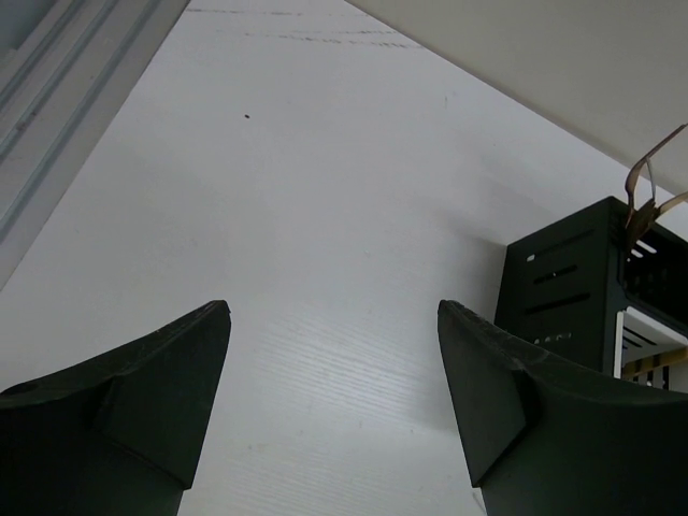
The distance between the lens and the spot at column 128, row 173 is 13 in.
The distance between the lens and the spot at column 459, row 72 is 21 in.
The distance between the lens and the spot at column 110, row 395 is 3 in.
